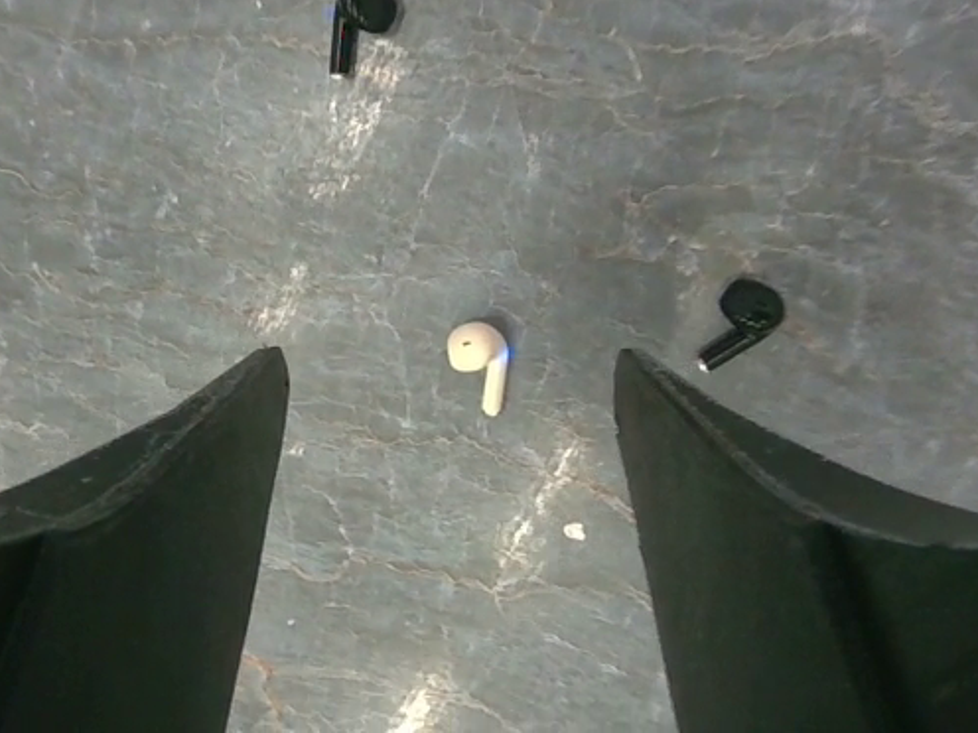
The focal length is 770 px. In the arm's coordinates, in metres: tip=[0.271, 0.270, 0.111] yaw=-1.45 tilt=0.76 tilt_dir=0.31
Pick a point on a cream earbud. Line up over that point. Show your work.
Cream earbud: at (474, 347)
Where the gripper would land: (504, 291)
Error right in the picture ~ -0.008 m
Error up in the picture ~ -0.016 m
Picture right, in the arm's axes = (cos(yaw), sin(yaw)) = (cos(-1.45), sin(-1.45)) = (0.121, -0.993)
Picture up, in the arm's axes = (-sin(yaw), cos(yaw)) = (0.993, 0.121)
Move = error right * picture right + error up * picture up = -0.008 * (0.121, -0.993) + (-0.016) * (0.993, 0.121) = (-0.017, 0.006) m
New position = tip + move = (0.271, 0.270) + (-0.017, 0.006) = (0.254, 0.276) m
Distance to move = sqrt((-0.017)**2 + 0.006**2) = 0.018 m
Lined up before moving (within 0.02 m)? 0.018 < 0.02, so yes
